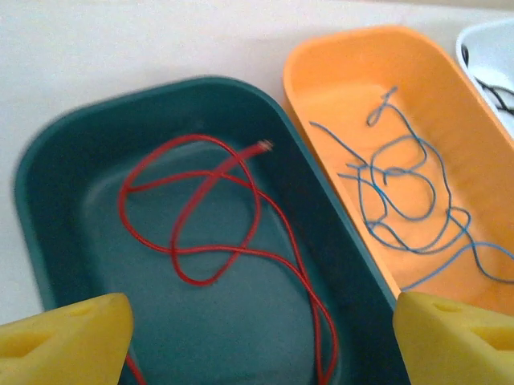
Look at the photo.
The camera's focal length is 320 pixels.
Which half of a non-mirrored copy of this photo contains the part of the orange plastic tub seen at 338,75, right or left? right
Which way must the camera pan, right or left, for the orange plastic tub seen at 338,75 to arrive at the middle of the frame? right
